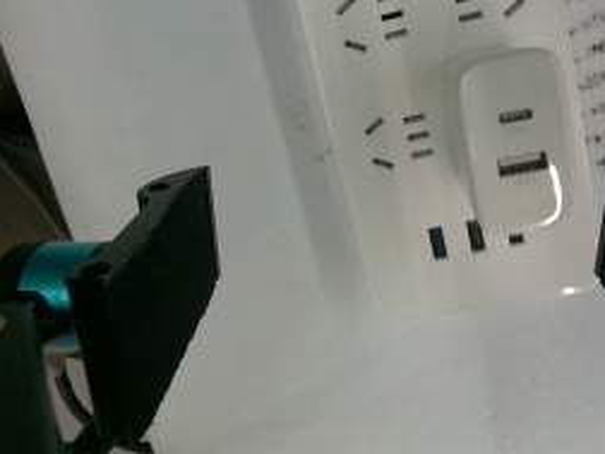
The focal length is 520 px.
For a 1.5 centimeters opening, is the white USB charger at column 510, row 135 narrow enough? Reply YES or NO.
NO.
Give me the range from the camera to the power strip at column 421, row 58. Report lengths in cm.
Around 17.8 centimeters.
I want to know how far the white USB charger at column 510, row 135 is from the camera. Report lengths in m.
Around 0.173 meters.
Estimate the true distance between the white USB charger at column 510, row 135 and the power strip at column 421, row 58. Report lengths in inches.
Around 1.6 inches.
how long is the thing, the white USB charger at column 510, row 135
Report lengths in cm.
Around 5.9 centimeters.
